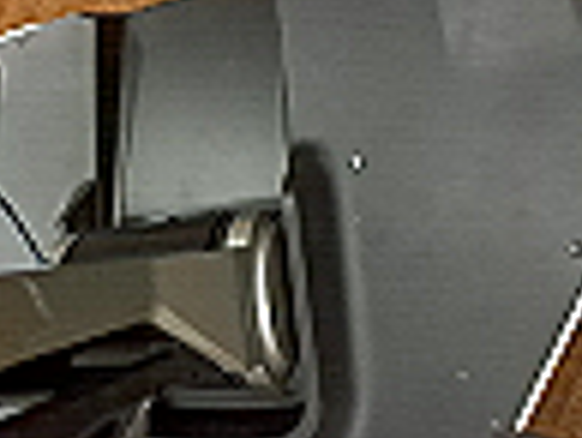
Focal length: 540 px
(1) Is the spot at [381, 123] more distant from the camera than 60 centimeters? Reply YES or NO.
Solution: NO.
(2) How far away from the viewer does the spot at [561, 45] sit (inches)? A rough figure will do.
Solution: Approx. 16 inches.
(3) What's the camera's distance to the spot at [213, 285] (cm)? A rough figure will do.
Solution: Approx. 31 centimeters.
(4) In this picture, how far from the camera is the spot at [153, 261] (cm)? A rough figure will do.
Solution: Approx. 27 centimeters.
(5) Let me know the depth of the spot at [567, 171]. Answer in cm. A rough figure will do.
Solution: Approx. 39 centimeters.
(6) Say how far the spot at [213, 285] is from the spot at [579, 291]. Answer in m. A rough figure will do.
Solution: Approx. 0.24 meters.
